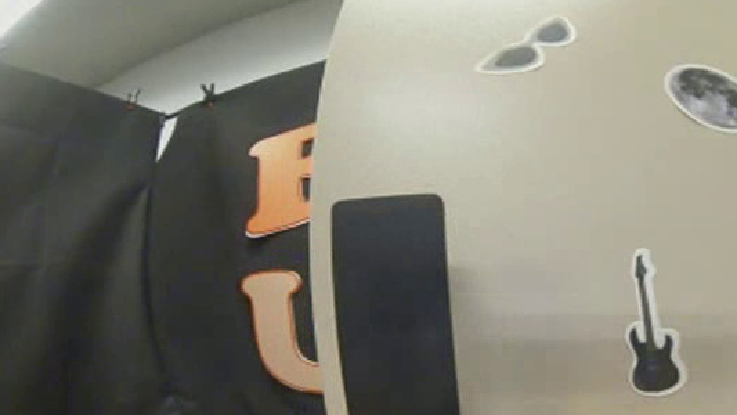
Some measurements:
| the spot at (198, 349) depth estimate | 959 millimetres. |
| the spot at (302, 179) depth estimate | 800 millimetres. |
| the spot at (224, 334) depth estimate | 947 millimetres. |
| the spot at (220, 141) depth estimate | 975 millimetres. |
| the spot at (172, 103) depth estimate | 1031 millimetres. |
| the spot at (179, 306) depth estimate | 969 millimetres. |
